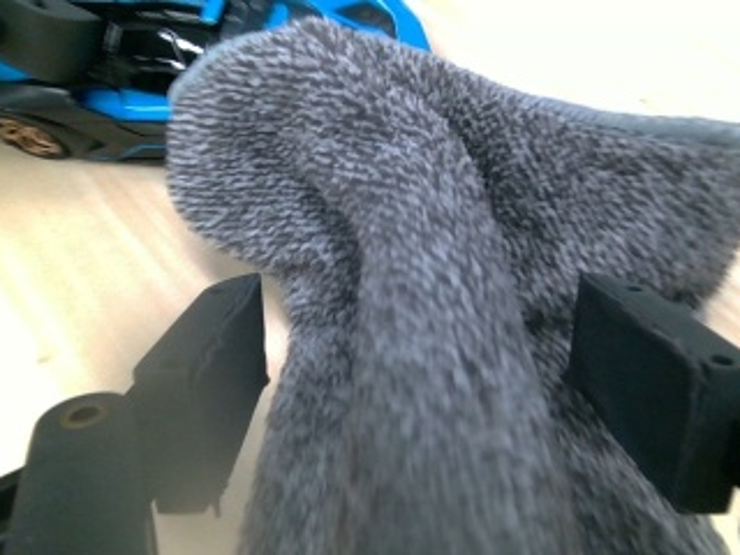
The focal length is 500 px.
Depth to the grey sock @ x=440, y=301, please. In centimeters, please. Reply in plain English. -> The distance between the lens and the grey sock @ x=440, y=301 is 7.5cm.
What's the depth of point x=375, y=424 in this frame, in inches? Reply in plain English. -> Seen from the camera, point x=375, y=424 lies at a depth of 2.7in.
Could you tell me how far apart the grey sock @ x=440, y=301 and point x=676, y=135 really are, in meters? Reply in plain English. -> A straight line from the grey sock @ x=440, y=301 to point x=676, y=135 would be 0.063m long.
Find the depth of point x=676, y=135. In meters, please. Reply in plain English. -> The camera sees point x=676, y=135 at a depth of 0.098m.
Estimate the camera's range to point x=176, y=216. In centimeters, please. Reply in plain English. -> In this image, the depth of point x=176, y=216 is roughly 15.2cm.
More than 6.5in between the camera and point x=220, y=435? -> No.
